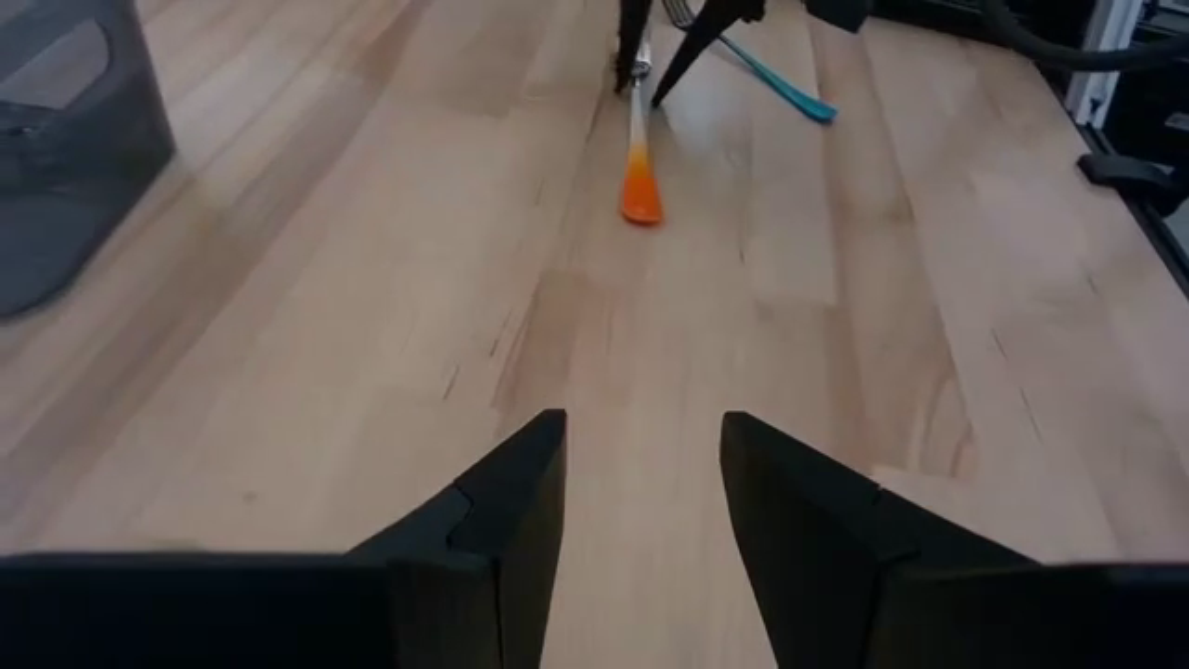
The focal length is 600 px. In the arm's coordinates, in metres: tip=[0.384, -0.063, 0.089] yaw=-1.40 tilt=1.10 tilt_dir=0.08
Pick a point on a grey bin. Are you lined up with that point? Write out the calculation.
Grey bin: at (84, 123)
Where the gripper would land if lowered straight down: (578, 614)
Gap right in the picture ≈ -0.190 m
Gap up in the picture ≈ 0.141 m
Picture right, in the arm's axes = (cos(yaw), sin(yaw)) = (cos(-1.40), sin(-1.40)) = (0.170, -0.985)
Picture up, in the arm's axes = (-sin(yaw), cos(yaw)) = (0.985, 0.170)
Move = gap right × picture right + gap up × picture up = -0.190 × (0.170, -0.985) + 0.141 × (0.985, 0.170) = (0.107, 0.211) m
New position = tip + move = (0.384, -0.063) + (0.107, 0.211) = (0.491, 0.148) m
Length of the move = √(0.107² + 0.211²) = 0.237 m
Lined up (within 0.02 m)? 0.237 ≥ 0.02, so no
